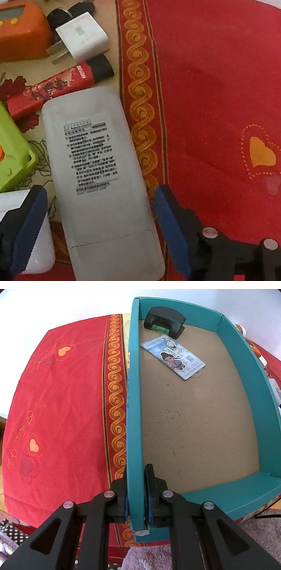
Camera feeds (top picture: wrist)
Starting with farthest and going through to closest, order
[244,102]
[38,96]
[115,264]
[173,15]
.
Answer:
1. [173,15]
2. [244,102]
3. [38,96]
4. [115,264]

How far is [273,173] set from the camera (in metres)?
0.150

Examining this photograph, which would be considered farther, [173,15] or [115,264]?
[173,15]

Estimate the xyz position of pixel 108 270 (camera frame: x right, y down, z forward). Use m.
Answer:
(-0.015, 0.075, 0.110)

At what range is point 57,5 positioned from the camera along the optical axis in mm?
181

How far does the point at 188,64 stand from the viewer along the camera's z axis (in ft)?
0.554

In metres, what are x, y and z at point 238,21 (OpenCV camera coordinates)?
(0.107, -0.118, 0.189)

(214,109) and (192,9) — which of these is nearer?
(214,109)

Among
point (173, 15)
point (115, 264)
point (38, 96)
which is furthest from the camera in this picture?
point (173, 15)

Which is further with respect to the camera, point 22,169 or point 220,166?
point 220,166

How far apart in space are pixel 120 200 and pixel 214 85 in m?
0.113

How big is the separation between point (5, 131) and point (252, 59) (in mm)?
211

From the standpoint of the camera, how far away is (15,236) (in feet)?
0.224

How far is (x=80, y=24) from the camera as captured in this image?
0.149 metres

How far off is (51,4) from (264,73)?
0.217 meters

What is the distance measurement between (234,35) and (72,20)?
0.148m

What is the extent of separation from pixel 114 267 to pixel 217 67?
16.4 cm

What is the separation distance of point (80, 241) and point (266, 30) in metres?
0.258

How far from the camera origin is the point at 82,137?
5.14 inches

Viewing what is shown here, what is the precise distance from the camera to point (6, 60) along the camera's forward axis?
0.156 meters

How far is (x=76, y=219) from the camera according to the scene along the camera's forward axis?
0.116 m

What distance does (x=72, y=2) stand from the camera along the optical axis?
18.2 cm

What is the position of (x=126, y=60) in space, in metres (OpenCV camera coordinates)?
(-0.009, -0.063, 0.166)
